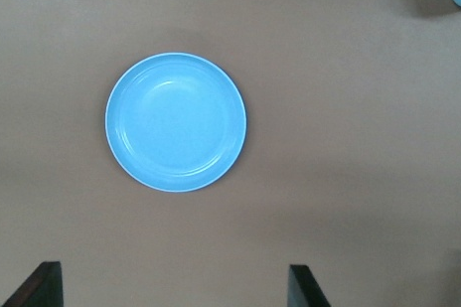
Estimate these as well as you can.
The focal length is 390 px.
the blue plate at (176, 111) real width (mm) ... 199
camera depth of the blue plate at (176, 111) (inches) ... 22
